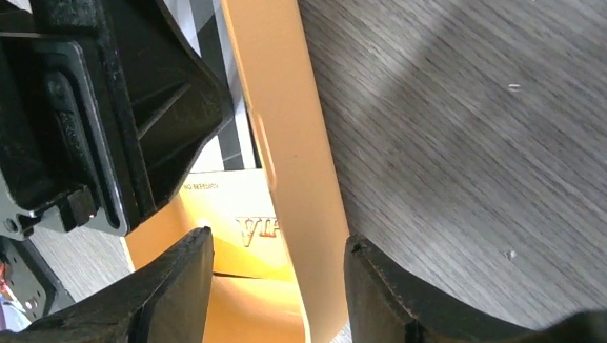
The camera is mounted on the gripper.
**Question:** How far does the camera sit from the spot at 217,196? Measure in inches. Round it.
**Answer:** 8

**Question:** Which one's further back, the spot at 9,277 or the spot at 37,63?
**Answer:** spot at 9,277

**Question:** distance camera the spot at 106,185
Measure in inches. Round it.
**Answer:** 4

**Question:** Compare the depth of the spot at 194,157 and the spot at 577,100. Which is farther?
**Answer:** spot at 194,157

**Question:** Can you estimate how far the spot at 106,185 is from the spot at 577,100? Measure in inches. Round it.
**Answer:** 5

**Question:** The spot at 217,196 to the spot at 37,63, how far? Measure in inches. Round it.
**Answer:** 5

